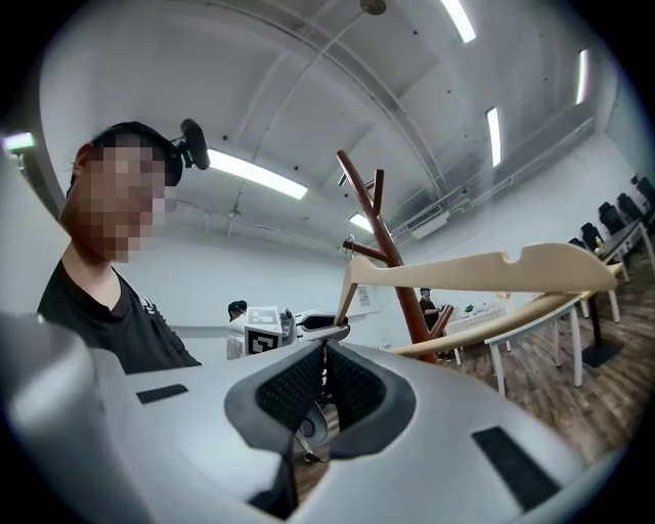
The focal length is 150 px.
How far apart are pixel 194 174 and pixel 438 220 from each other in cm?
454.2

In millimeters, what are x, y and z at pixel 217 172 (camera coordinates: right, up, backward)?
(-1520, 1232, -1683)

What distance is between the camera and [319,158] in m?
2.023

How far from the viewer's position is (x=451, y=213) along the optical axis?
306.2 centimetres

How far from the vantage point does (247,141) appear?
151.8 cm

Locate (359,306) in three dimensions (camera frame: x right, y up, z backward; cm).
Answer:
(81.1, -114.4, -384.0)

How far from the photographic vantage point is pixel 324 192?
2.551 meters

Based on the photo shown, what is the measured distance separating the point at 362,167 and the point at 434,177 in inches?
64.55

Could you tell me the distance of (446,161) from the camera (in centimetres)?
233.6

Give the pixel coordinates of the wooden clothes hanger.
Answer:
[480, 270]

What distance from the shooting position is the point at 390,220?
3587 millimetres

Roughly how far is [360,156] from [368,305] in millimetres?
3526

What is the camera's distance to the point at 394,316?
3.919 meters

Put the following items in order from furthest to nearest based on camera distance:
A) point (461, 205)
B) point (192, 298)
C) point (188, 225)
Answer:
point (461, 205)
point (188, 225)
point (192, 298)

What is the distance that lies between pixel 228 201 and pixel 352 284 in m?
2.660

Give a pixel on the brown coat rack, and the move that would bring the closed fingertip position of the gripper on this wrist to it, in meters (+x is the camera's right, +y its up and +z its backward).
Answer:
[373, 220], offset (0.106, 0.144, -0.221)

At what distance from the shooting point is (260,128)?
4.701 ft

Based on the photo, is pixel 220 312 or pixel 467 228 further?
pixel 467 228

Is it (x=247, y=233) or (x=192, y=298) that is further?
(x=247, y=233)
